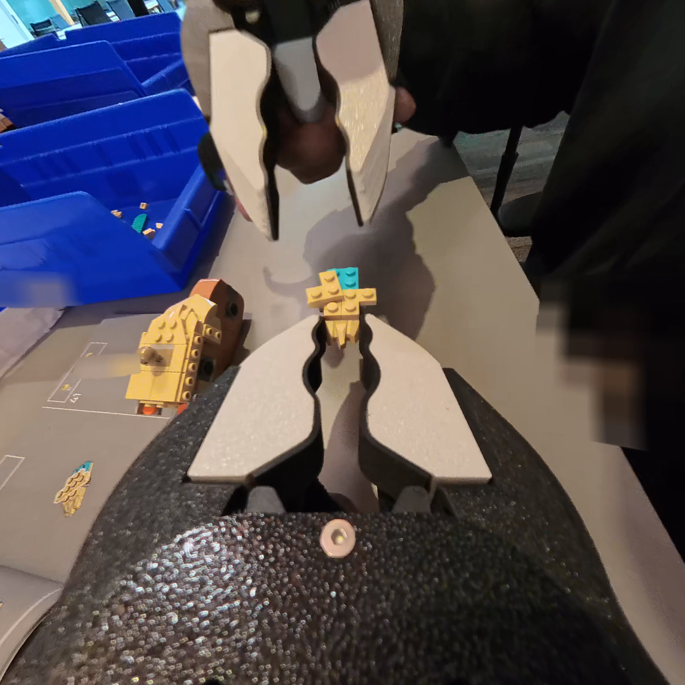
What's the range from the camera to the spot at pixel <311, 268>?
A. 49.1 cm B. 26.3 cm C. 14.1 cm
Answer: B.
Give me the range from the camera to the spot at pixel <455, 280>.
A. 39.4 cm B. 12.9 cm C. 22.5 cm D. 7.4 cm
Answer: C.
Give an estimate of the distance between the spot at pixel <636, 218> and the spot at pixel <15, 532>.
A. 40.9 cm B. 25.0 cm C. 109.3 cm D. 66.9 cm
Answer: A.
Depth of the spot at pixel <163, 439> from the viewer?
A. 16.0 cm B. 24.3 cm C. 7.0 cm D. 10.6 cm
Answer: C.
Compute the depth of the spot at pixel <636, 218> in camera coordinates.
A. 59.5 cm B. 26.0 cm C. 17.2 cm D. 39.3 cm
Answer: C.
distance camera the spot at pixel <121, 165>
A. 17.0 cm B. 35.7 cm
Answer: B.
